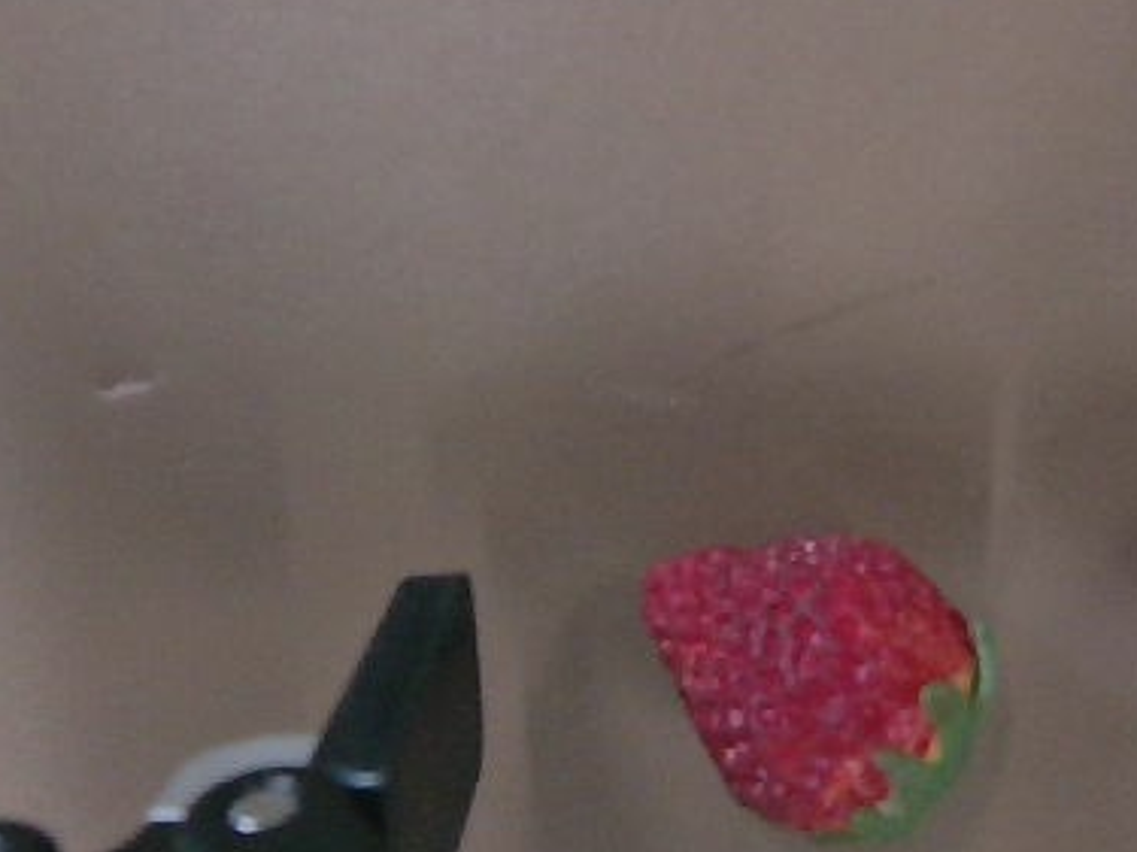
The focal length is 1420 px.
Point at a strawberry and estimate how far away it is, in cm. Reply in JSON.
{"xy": [835, 683], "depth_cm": 14.2}
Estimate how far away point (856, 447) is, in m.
0.16
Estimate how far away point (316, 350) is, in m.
0.16
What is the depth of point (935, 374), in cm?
16.0
